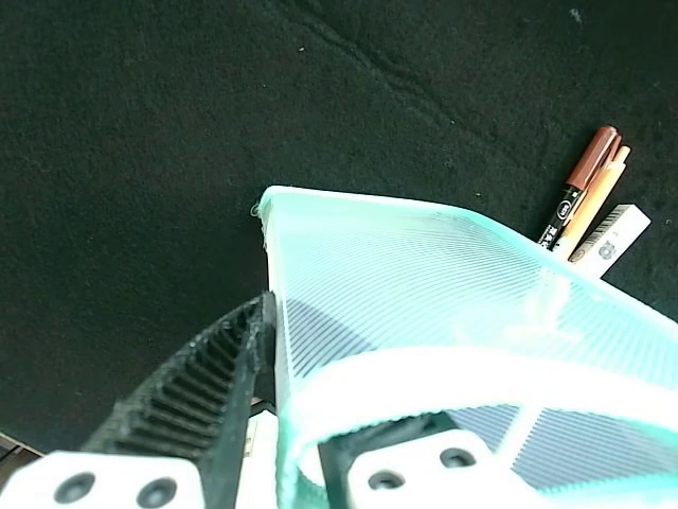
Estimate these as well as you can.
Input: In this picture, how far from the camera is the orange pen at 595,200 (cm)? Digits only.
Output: 26.7
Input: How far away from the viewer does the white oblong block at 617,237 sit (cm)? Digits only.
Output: 27.0
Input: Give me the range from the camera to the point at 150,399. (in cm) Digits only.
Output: 9.6
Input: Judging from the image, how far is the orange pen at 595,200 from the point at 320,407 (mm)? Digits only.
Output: 233
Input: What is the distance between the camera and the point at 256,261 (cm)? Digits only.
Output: 27.8
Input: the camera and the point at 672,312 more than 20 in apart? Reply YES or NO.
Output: NO
